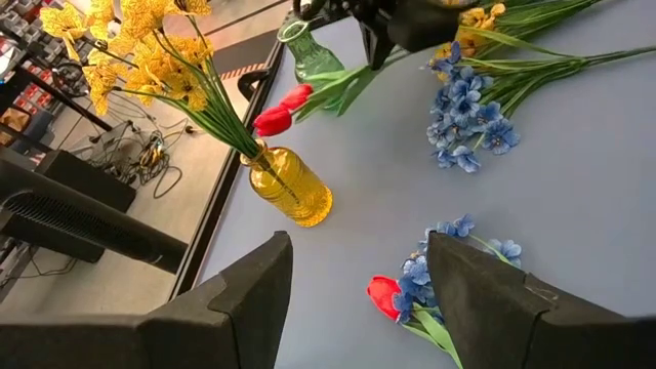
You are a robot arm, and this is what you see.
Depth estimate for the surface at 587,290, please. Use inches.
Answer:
Depth: 10.1 in.
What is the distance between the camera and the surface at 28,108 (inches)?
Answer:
Close to 121.4 in.
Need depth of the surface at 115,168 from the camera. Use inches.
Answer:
Roughly 113.5 in from the viewpoint.
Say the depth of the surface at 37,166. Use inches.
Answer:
Close to 86.5 in.
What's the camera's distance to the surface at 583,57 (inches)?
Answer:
Around 13.7 in.
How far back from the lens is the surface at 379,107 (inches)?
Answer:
Approximately 18.7 in.
